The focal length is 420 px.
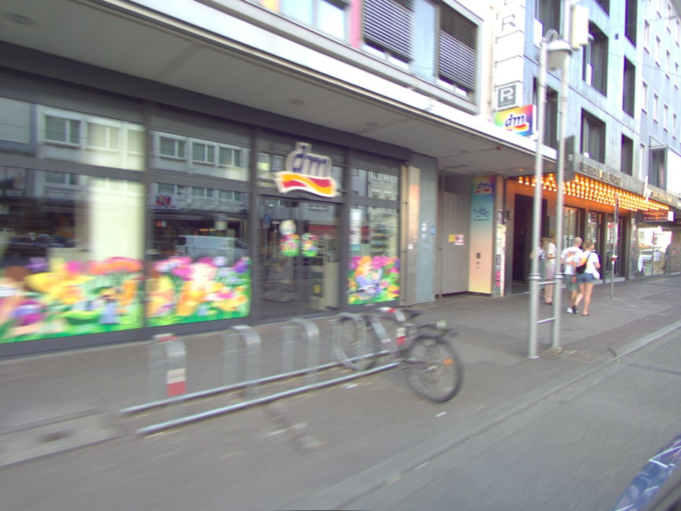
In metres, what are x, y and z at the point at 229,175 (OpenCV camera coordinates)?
(-1.87, -1.30, 7.02)

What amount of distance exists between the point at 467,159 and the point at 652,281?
1474 cm

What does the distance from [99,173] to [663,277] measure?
25.9 m

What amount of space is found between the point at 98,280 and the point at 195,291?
132 cm

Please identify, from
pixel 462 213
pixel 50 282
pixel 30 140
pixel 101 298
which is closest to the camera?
pixel 50 282

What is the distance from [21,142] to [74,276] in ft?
11.7

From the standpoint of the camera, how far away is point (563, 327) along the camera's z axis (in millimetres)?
8195

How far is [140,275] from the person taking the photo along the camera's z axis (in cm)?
570

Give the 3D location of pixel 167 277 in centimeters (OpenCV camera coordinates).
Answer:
(-248, 31, 598)

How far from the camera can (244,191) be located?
6768mm

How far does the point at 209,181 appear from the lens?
20.5ft

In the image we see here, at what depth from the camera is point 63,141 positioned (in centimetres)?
692

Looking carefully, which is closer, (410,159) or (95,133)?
(95,133)

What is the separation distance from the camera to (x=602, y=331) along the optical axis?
8031 mm

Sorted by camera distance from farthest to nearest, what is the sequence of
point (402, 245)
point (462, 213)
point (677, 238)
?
point (677, 238), point (462, 213), point (402, 245)

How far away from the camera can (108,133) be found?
213 inches

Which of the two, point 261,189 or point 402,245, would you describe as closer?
point 261,189

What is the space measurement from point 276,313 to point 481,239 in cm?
737

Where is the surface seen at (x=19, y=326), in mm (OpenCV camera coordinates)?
(-3715, 794, 4753)

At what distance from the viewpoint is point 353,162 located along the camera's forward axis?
831 centimetres

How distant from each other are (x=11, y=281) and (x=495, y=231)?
37.0 ft

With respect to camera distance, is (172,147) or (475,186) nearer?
(172,147)

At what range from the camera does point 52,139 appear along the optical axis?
22.4ft
